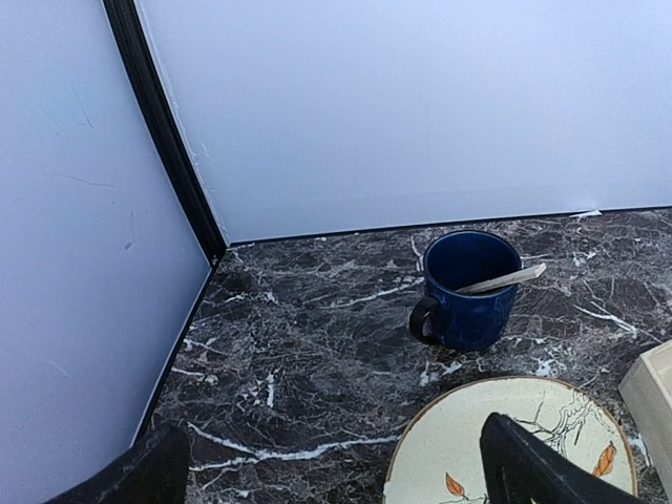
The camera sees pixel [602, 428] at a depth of 0.205 m.
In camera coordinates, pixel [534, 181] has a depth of 0.449 m.
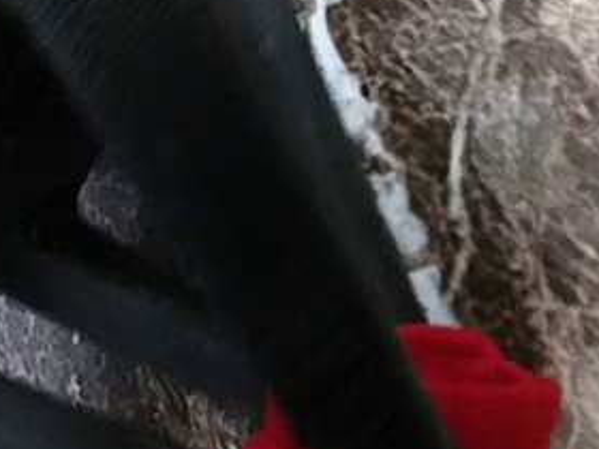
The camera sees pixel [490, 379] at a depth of 0.073 m.
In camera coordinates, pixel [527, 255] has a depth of 0.095 m.
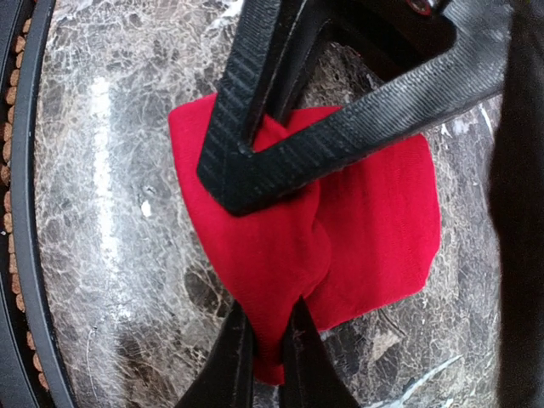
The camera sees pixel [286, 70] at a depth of 0.068 m.
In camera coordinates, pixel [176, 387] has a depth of 0.087 m.
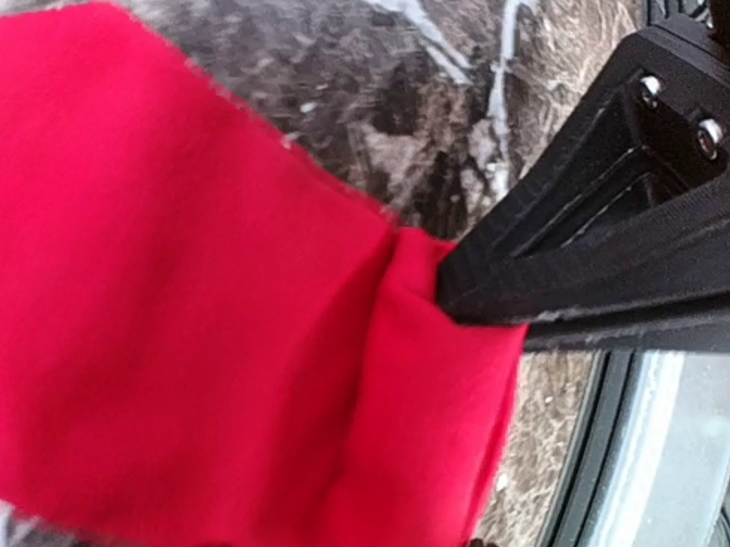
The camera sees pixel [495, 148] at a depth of 0.141 m.
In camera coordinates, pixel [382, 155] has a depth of 0.114 m.
